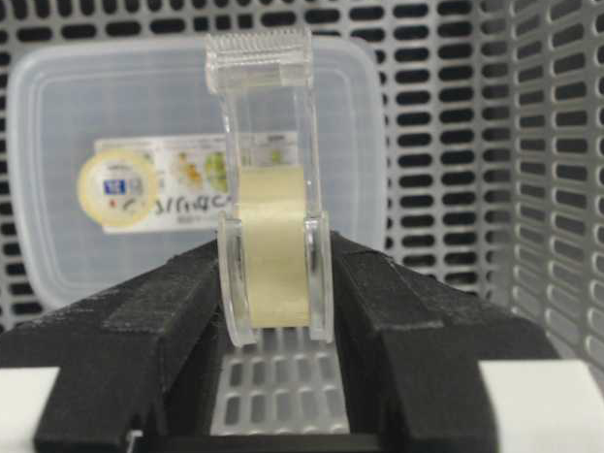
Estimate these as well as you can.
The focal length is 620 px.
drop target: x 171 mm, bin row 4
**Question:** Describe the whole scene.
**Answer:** A black gripper holds a clear plastic object with a pale yellow section over a grey slotted basket. Below it in the basket is a translucent, rounded rectangular container with a colourful printed label bearing Japanese text.

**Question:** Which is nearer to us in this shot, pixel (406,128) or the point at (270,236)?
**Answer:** I'd say the point at (270,236).

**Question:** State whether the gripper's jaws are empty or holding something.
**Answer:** Holding a clear plastic item.

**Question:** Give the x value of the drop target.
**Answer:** 171 mm

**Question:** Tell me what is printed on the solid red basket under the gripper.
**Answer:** The basket is grey and slotted, not solid red.

